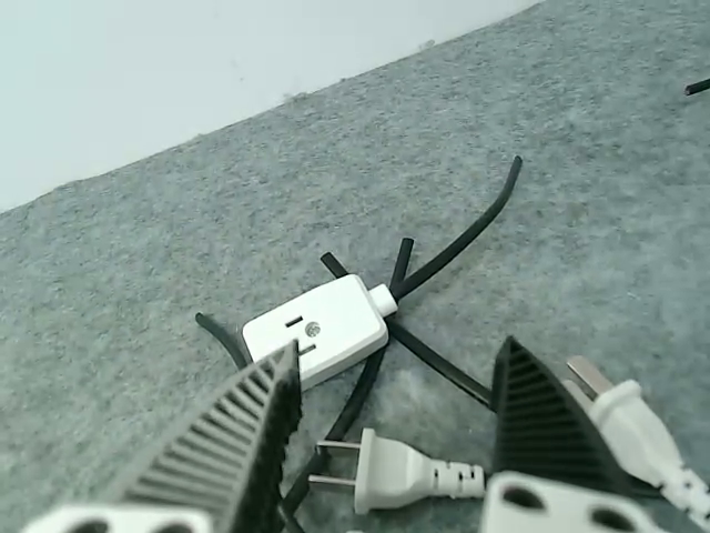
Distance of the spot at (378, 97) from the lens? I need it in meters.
0.369 m.
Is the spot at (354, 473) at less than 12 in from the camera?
Yes.
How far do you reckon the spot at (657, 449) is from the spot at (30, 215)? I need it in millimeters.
393 mm.
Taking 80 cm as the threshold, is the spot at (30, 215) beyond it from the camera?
No.
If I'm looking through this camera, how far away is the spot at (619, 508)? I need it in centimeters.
7.3 cm.
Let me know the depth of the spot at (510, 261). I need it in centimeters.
21.9 cm.
